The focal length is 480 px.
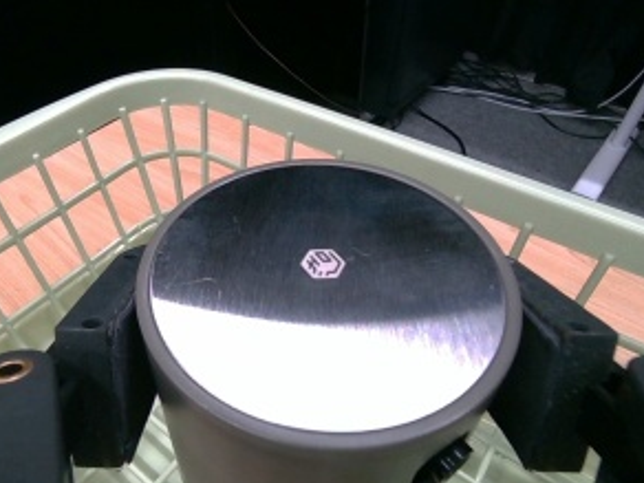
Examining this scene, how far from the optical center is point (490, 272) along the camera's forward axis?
0.082m

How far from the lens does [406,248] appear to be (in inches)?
3.35

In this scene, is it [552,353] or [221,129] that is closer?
[552,353]

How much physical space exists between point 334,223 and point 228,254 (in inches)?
0.81

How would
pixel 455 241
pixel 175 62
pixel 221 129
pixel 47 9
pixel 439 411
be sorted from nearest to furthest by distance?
1. pixel 439 411
2. pixel 455 241
3. pixel 221 129
4. pixel 47 9
5. pixel 175 62

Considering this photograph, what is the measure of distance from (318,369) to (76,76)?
4.285 ft

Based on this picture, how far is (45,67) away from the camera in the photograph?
3.487 ft

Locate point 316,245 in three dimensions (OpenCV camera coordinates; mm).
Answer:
(-1, 1, 84)

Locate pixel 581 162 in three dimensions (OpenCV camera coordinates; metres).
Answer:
(0.837, -0.259, 1.660)

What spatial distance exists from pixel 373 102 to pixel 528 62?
0.737 m

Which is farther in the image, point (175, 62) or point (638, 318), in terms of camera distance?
point (175, 62)

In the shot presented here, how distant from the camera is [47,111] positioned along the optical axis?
0.234m

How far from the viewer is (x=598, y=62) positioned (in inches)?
68.04

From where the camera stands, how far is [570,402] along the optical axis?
0.251 ft

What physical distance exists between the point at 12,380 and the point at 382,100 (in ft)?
5.005

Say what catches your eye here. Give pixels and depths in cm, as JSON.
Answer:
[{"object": "dark metal tumbler", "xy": [327, 298], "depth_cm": 7.5}]

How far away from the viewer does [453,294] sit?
7.8 centimetres

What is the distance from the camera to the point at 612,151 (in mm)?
1567
